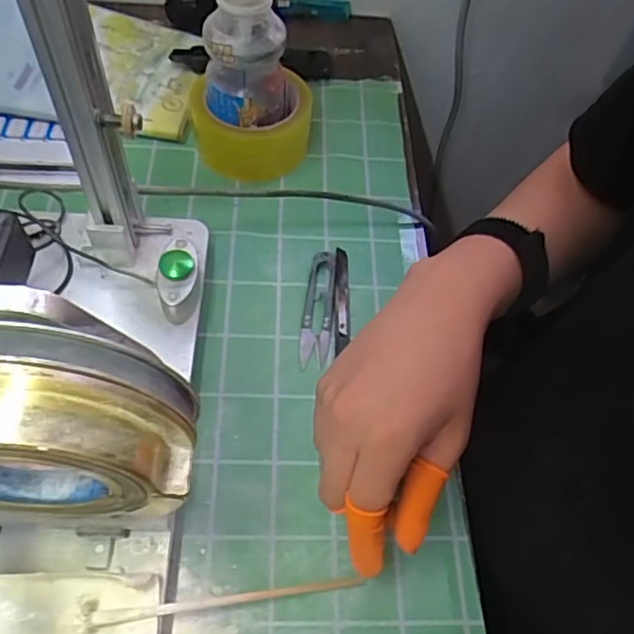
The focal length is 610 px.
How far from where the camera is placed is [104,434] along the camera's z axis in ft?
0.725

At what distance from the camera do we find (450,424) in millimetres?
323

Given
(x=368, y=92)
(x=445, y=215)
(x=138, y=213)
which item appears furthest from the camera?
(x=445, y=215)

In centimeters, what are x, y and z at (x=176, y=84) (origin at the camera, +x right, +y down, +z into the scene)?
(-12.9, -21.4, 56.0)

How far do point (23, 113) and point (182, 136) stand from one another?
0.469 feet

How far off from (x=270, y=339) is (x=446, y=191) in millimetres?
444

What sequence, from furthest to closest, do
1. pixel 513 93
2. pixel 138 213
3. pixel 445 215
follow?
pixel 445 215 > pixel 513 93 > pixel 138 213

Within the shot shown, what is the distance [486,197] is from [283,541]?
585 mm

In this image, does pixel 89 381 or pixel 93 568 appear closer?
pixel 89 381

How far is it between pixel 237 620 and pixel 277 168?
1.133ft

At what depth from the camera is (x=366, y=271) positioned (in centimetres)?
48.6

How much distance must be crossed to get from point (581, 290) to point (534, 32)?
432 mm

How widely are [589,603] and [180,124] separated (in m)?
0.481

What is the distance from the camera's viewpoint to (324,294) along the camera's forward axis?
0.469m

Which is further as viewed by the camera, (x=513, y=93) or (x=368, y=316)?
(x=513, y=93)

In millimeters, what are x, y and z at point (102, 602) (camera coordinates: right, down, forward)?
(-116, 154, 329)

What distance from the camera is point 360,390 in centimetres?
31.2

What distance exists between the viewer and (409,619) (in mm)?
360

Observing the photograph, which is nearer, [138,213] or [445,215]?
[138,213]

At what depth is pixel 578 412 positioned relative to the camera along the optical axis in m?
0.386

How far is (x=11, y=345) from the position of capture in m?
0.209

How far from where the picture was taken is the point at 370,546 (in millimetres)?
327

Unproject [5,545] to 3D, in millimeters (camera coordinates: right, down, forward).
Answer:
(-175, 129, 343)
